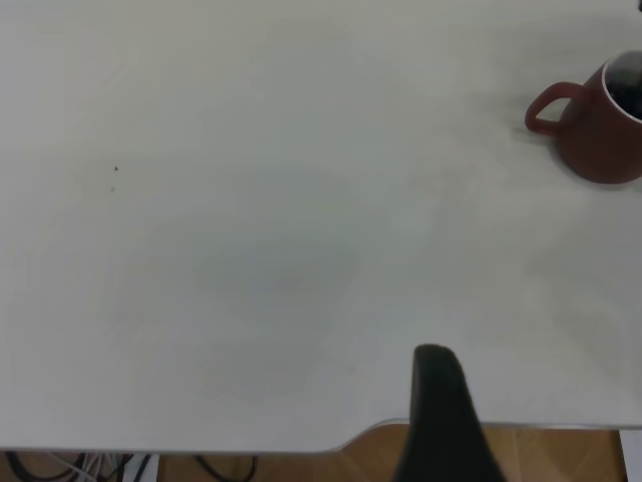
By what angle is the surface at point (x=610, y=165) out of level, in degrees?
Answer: 86°
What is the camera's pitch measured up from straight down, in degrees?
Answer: 27°
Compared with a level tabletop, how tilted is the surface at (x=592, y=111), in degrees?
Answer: 90°
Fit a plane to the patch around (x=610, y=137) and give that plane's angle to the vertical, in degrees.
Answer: 1°
